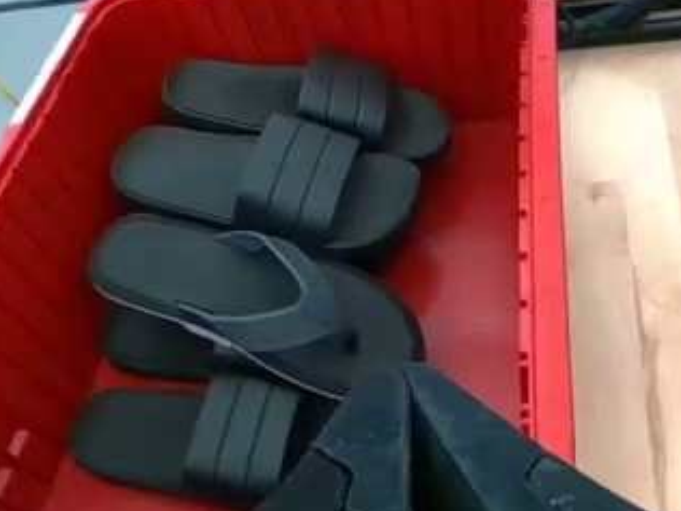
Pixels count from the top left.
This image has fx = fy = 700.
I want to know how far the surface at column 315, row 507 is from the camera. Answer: About 6.2 cm from the camera.
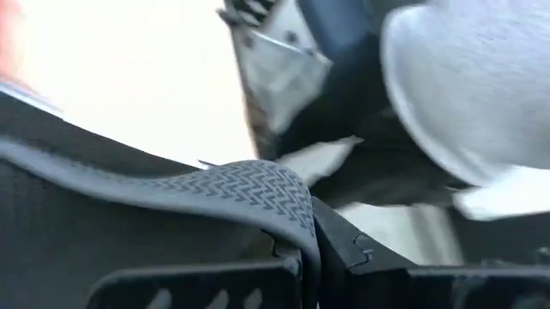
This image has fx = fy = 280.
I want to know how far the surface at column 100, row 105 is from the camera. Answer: About 35.2 cm from the camera.
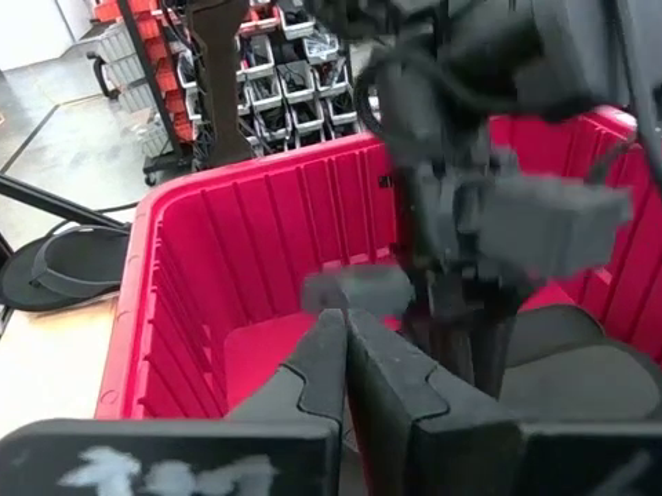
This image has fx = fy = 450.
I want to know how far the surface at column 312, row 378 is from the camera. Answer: About 6.8 cm from the camera.
